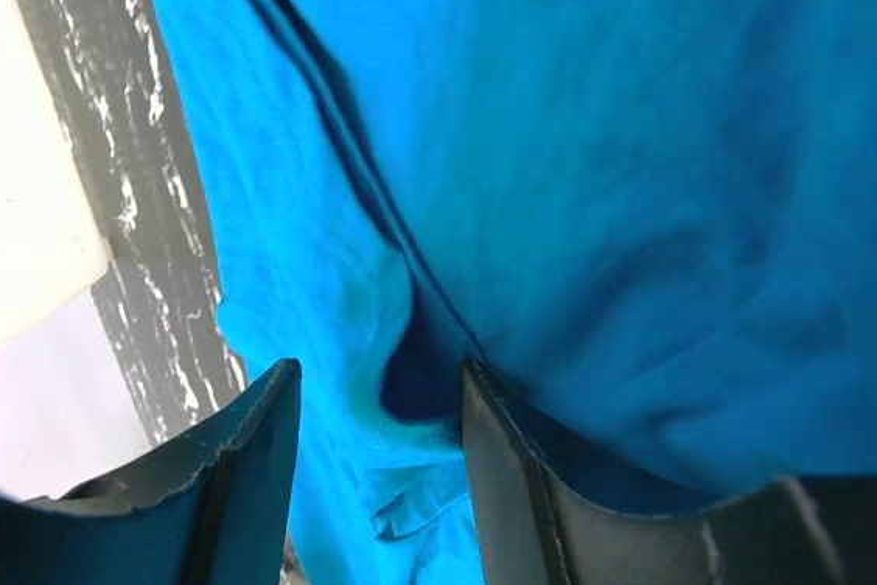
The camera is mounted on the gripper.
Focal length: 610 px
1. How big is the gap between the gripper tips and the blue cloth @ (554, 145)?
That's about 0.069m.
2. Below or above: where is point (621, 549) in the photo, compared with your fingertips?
Point (621, 549) appears below the fingertips in the photo.
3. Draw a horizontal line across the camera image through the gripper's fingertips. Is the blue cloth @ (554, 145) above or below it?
The blue cloth @ (554, 145) appears above the gripper's fingertips in the camera image.
